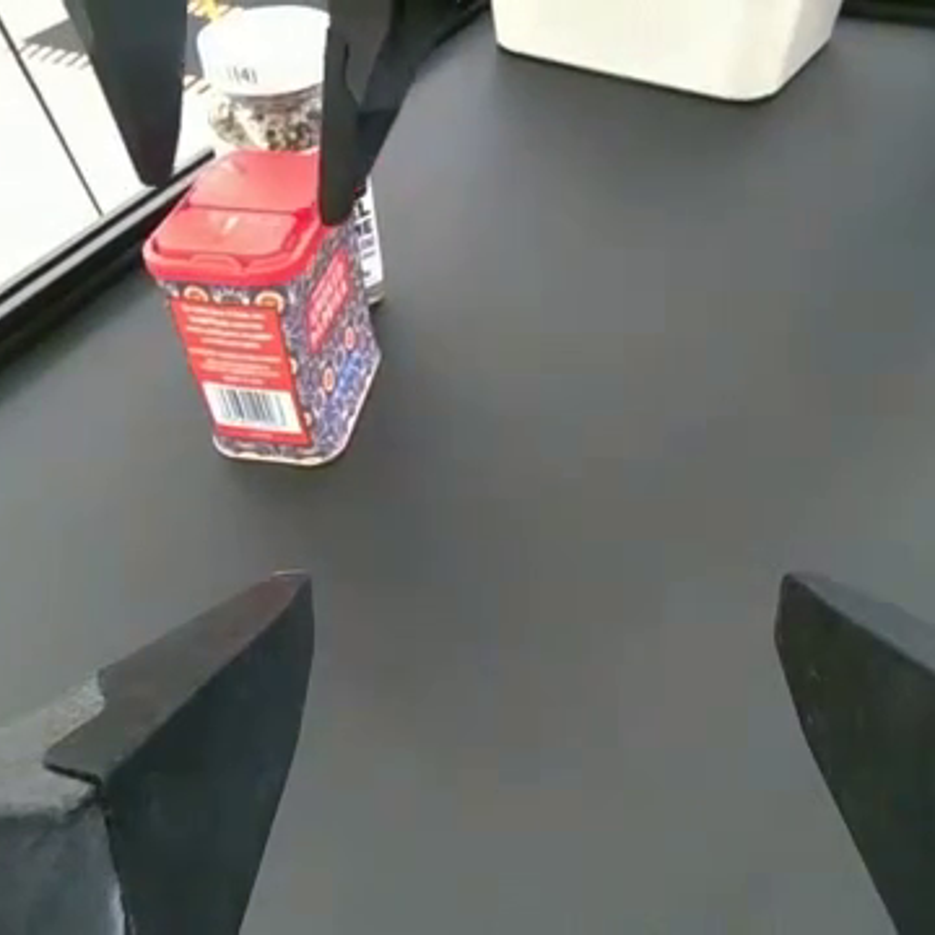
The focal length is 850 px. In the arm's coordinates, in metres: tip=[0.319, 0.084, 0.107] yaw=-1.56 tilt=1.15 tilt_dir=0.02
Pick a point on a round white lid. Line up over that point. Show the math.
Round white lid: at (258, 42)
Spot straight below the gripper: (525, 921)
Error right in the picture ≈ -0.078 m
Error up in the picture ≈ 0.230 m
Picture right, in the arm's axes = (cos(yaw), sin(yaw)) = (cos(-1.56), sin(-1.56)) = (0.011, -1.000)
Picture up, in the arm's axes = (-sin(yaw), cos(yaw)) = (1.000, 0.011)
Move = error right × picture right + error up × picture up = -0.078 × (0.011, -1.000) + 0.230 × (1.000, 0.011) = (0.229, 0.081) m
New position = tip + move = (0.319, 0.084) + (0.229, 0.081) = (0.548, 0.165) m
Distance to move = √(0.229² + 0.081²) = 0.243 m
Lined up already (within 0.02 m)? 0.243 ≥ 0.02, so no
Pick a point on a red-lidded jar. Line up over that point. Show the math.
Red-lidded jar: at (253, 268)
Spot straight below the gripper: (525, 921)
Error right in the picture ≈ -0.069 m
Error up in the picture ≈ 0.139 m
Picture right, in the arm's axes = (cos(yaw), sin(yaw)) = (cos(-1.56), sin(-1.56)) = (0.011, -1.000)
Picture up, in the arm's axes = (-sin(yaw), cos(yaw)) = (1.000, 0.011)
Move = error right × picture right + error up × picture up = -0.069 × (0.011, -1.000) + 0.139 × (1.000, 0.011) = (0.138, 0.071) m
New position = tip + move = (0.319, 0.084) + (0.138, 0.071) = (0.457, 0.155) m
Distance to move = √(0.138² + 0.071²) = 0.155 m
Lined up already (within 0.02 m)? 0.155 ≥ 0.02, so no
